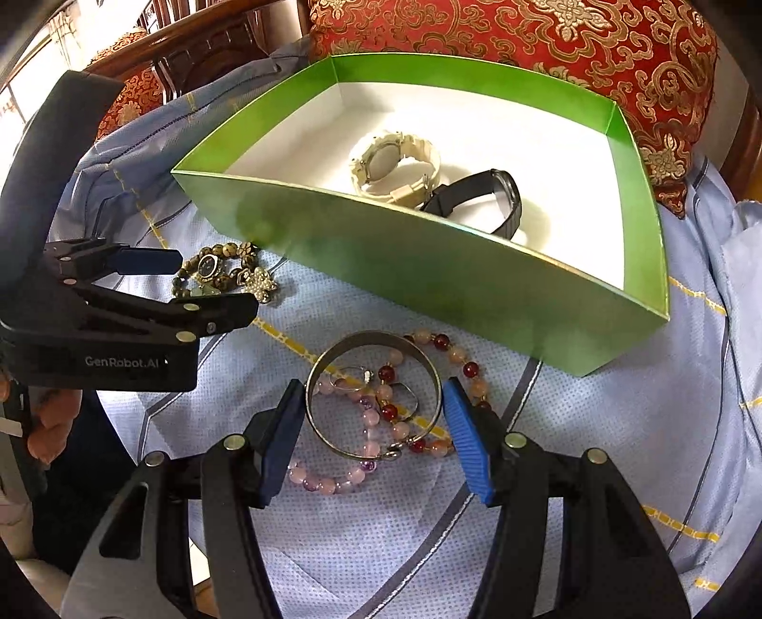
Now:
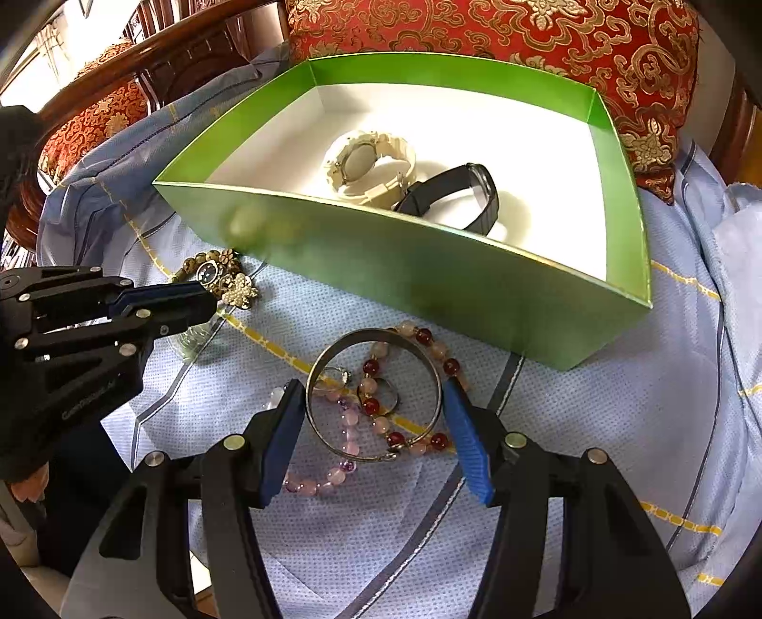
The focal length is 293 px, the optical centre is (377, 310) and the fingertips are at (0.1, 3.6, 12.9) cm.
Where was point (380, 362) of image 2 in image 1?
[396, 369]
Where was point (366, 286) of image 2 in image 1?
[389, 286]
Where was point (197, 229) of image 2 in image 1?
[214, 221]
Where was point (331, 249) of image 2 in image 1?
[354, 246]
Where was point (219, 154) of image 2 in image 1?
[239, 146]
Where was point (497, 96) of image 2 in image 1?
[519, 104]
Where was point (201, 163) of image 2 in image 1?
[221, 153]
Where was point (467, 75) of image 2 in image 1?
[491, 81]
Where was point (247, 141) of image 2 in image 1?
[268, 134]
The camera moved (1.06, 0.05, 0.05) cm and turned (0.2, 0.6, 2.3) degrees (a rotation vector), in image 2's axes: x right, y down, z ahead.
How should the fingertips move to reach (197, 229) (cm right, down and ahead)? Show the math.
In image 1: (214, 221)
Lens distortion: too large to triangulate
Depth ~ 18.7 cm
Right of the camera ~ -13.7 cm
Down from the camera ~ -6.1 cm
Offset = (right, down, depth) - fingertips = (-13.7, -6.1, 18.7) - (0.1, 3.6, 12.9) = (-13.8, -9.7, 5.8) cm
Is that point where the fingertips would close? no
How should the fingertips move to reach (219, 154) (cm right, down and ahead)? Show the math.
In image 1: (239, 146)
Lens distortion: too large to triangulate
Depth ~ 18.8 cm
Right of the camera ~ -12.8 cm
Down from the camera ~ -12.6 cm
Offset = (right, down, depth) - fingertips = (-12.8, -12.6, 18.8) - (0.1, 3.6, 12.9) = (-12.9, -16.2, 5.9) cm
Is that point where the fingertips would close? no
